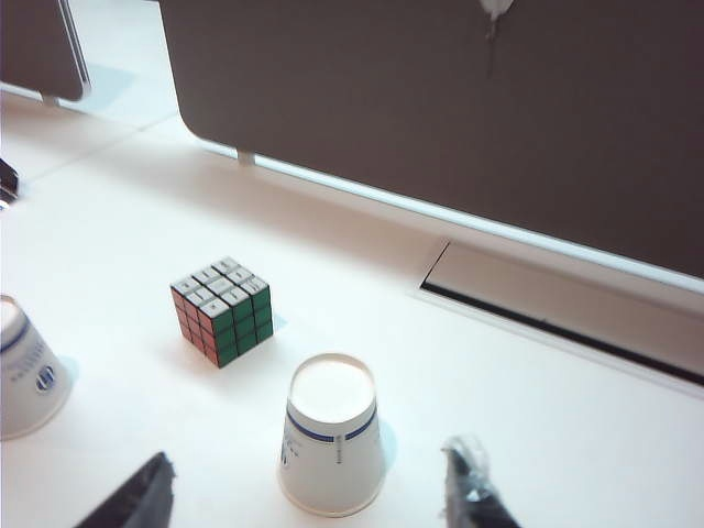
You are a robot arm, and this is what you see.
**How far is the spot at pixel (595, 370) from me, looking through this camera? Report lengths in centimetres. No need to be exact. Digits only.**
42

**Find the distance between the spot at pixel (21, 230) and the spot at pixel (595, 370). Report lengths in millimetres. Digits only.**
600

